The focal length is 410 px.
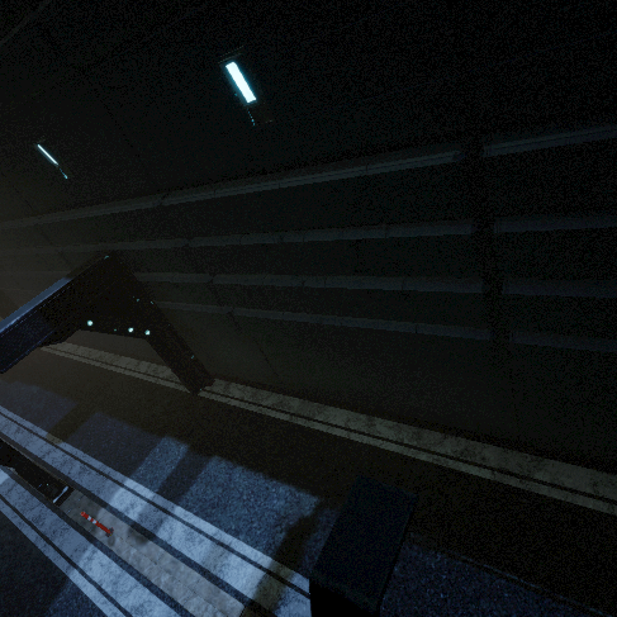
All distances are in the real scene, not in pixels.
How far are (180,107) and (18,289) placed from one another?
1567cm

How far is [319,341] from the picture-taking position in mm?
8377

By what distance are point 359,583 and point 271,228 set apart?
5.68 m

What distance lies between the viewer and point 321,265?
6776 millimetres

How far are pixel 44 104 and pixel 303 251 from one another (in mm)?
5930

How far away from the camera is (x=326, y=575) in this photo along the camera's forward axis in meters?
1.88

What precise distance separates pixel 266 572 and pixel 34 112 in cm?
1008

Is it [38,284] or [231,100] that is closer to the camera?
[231,100]

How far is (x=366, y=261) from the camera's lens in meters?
6.17

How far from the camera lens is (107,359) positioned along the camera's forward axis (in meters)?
16.9

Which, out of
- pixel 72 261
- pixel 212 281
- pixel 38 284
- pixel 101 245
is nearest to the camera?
pixel 212 281

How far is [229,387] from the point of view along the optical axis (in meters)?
12.5

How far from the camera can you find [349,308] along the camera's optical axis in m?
7.16

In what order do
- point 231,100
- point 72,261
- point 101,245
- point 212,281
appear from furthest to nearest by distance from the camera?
point 72,261 > point 101,245 > point 212,281 > point 231,100

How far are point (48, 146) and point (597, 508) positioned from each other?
12.5 meters

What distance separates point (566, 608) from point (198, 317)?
359 inches

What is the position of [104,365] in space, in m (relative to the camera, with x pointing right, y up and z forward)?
(-7.97, -2.25, 16.58)

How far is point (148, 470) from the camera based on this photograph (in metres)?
11.1

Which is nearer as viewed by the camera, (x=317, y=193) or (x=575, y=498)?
(x=317, y=193)

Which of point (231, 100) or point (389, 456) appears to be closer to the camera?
point (231, 100)

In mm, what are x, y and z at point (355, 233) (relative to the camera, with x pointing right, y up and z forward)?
(717, 1111, 5995)

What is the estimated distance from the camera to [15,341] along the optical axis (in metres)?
8.91

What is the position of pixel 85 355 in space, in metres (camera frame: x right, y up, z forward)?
(-9.40, -2.00, 17.93)
